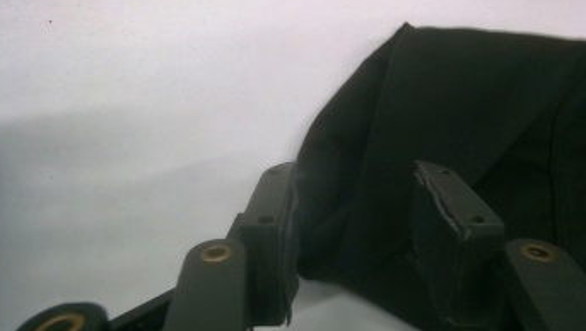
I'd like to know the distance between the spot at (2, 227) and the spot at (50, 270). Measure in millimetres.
20 mm
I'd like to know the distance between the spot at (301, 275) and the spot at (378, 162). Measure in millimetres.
58 mm
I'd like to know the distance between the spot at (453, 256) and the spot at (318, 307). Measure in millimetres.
63 mm
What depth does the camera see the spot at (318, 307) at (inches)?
I'd estimate 4.8 in.
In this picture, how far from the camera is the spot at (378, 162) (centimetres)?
It's roughly 14.7 cm from the lens.
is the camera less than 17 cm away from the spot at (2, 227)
Yes.
